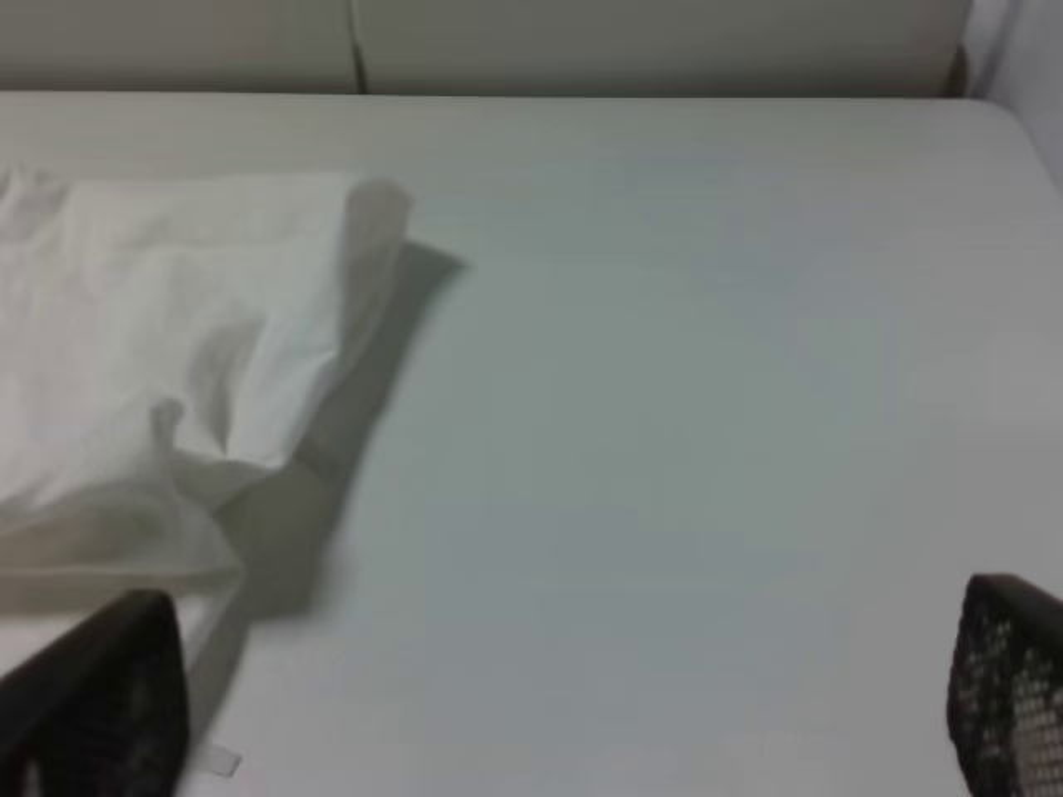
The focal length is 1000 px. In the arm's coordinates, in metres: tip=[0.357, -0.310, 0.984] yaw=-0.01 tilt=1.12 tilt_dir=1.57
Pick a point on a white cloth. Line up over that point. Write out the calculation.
White cloth: at (183, 319)
Where the gripper would land: below the picture
Offset right in the picture ≈ -0.163 m
Offset up in the picture ≈ 0.276 m
Picture right, in the arm's axes = (cos(yaw), sin(yaw)) = (cos(-0.01), sin(-0.01)) = (1.000, -0.010)
Picture up, in the arm's axes = (-sin(yaw), cos(yaw)) = (0.010, 1.000)
Move = offset right · picture right + offset up · picture up = -0.163 · (1.000, -0.010) + 0.276 · (0.010, 1.000) = (-0.160, 0.278) m
Goal = tip + move = (0.357, -0.310) + (-0.160, 0.278) = (0.197, -0.032) m
Length of the move = √((-0.160)² + 0.278²) = 0.321 m
Lined up to begin with (within 0.02 m)? 0.321 ≥ 0.02, so no
